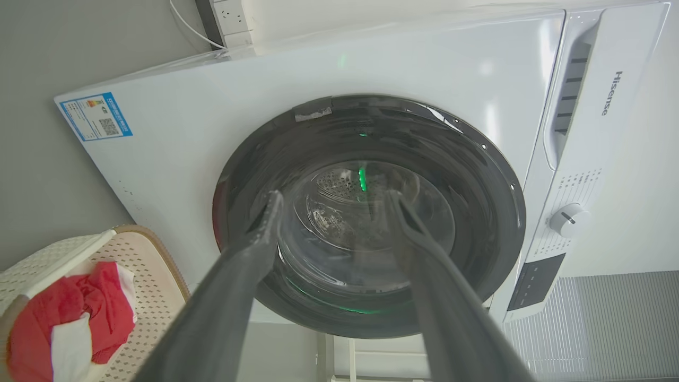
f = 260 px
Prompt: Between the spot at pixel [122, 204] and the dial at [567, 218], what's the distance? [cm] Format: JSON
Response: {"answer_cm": 83.5}

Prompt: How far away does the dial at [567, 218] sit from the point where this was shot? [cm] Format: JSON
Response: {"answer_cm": 41.3}

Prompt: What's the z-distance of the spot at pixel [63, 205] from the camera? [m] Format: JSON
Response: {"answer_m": 0.425}

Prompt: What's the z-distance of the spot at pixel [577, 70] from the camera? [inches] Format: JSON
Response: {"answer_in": 11.7}

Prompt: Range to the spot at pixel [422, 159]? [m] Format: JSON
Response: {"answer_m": 0.356}

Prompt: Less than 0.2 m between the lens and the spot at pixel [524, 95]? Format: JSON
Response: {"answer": false}

